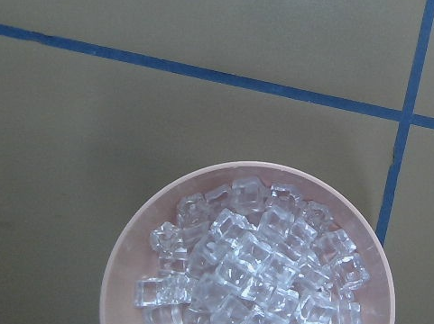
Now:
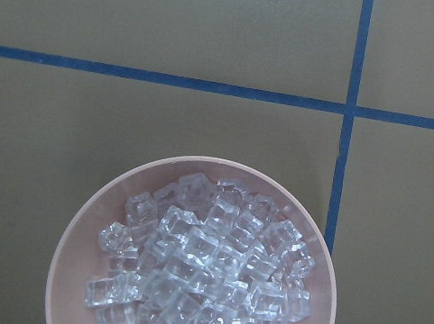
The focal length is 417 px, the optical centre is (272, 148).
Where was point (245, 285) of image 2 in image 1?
[296, 294]
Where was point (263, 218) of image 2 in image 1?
[317, 226]
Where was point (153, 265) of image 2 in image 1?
[203, 267]
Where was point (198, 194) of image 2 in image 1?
[251, 199]
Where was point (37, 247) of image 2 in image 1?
[83, 241]
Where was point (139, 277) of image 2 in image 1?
[188, 279]
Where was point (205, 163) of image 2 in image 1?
[265, 169]
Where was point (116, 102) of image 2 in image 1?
[168, 98]
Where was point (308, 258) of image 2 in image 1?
[361, 270]
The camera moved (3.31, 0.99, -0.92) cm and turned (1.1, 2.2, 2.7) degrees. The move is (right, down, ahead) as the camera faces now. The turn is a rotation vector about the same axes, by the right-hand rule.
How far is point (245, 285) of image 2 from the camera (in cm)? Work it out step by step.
Match in image 1: (296, 294)
Lens distortion: small
Without the rotation = (296, 294) rotated by (-1.1, -2.2, -2.7) degrees = (287, 302)
Shift in x = 287 - 245 = 42 px
Pixels from centre = 287 - 272 = 15 px
Depth = (focal length * move right - pixels from centre * move ahead) / shift = (417 * 3.31 - 15 * (-0.92)) / 42 = (1380.27 - (-13.8)) / 42 = 1394.07 / 42 = 33.2 cm
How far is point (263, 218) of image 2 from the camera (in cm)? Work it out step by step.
Match in image 1: (317, 226)
Lens distortion: small
Without the rotation = (317, 226) rotated by (-1.1, -2.2, -2.7) degrees = (305, 232)
Shift in x = 305 - 263 = 42 px
Pixels from centre = 305 - 272 = 33 px
Depth = (focal length * move right - pixels from centre * move ahead) / shift = (417 * 3.31 - 33 * (-0.92)) / 42 = (1380.27 - (-30.36)) / 42 = 1410.63 / 42 = 33.6 cm
